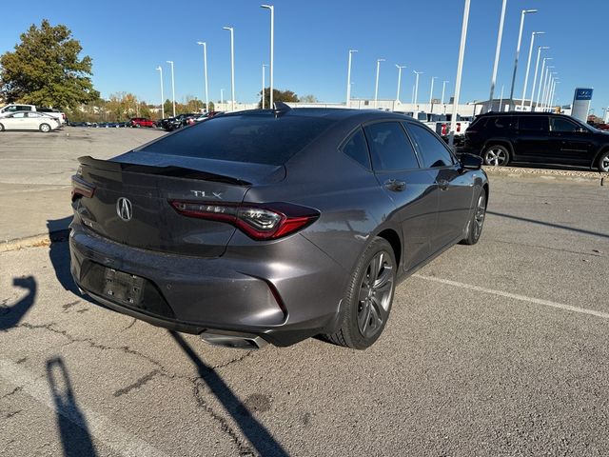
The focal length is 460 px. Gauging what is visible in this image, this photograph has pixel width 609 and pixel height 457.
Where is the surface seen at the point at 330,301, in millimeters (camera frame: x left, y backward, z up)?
(-148, -2609, -412)

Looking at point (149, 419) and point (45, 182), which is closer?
point (149, 419)

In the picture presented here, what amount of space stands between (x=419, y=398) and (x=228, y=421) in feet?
3.49

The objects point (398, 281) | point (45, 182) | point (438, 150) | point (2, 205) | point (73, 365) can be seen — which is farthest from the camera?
point (45, 182)

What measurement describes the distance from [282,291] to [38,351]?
1.84 m

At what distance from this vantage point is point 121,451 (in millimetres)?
2164

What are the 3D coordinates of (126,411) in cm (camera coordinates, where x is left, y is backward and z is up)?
(95, -246, -97)

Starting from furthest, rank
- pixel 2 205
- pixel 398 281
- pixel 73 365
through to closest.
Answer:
pixel 2 205
pixel 398 281
pixel 73 365

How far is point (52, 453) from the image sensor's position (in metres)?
2.14

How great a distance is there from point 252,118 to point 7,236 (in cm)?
343

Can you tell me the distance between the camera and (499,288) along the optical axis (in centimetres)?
435

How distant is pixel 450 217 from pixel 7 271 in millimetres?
4328

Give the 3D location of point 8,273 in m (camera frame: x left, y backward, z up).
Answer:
(2.83, -4.41, -0.43)

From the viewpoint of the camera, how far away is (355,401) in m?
2.58

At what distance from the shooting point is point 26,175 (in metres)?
10.5

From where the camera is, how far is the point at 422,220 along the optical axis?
3.74m

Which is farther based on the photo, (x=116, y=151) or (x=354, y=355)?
(x=116, y=151)

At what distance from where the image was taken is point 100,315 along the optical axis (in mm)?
3584

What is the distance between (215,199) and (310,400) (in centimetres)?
124

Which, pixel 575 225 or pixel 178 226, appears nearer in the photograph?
pixel 178 226

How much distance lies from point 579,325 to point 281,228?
266cm

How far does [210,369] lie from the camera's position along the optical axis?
287 centimetres

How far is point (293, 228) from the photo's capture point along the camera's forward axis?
7.81 ft
